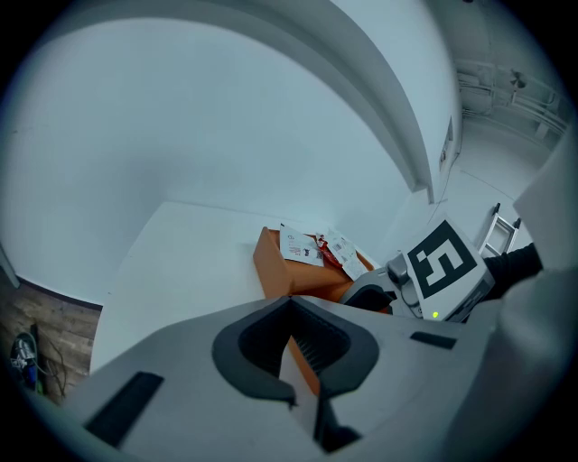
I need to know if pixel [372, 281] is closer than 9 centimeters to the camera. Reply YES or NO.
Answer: NO.
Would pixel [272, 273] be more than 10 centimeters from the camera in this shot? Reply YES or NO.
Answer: YES.
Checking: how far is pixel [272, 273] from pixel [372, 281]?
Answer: I get 15.0 centimeters.
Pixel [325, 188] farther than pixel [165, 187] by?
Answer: Just about 28.1 centimeters.
